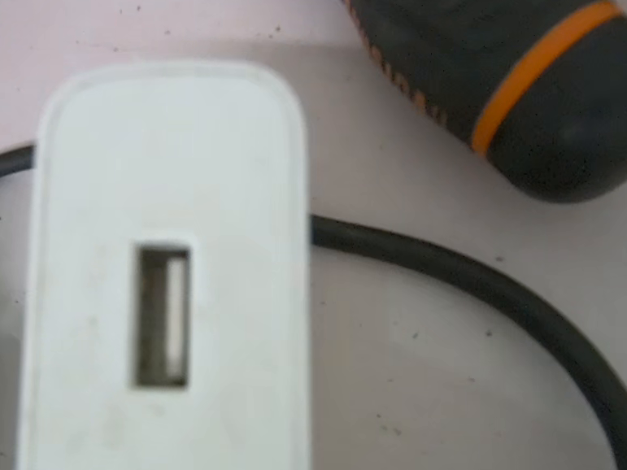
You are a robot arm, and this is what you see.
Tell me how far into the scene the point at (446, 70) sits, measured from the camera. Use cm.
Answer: 12.0 cm.
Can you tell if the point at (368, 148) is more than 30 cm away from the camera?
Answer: Nope.
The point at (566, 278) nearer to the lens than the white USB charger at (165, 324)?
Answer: Nope.
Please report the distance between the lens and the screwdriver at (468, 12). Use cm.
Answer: 12.0 cm.
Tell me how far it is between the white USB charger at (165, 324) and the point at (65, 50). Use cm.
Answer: 16.2 cm.
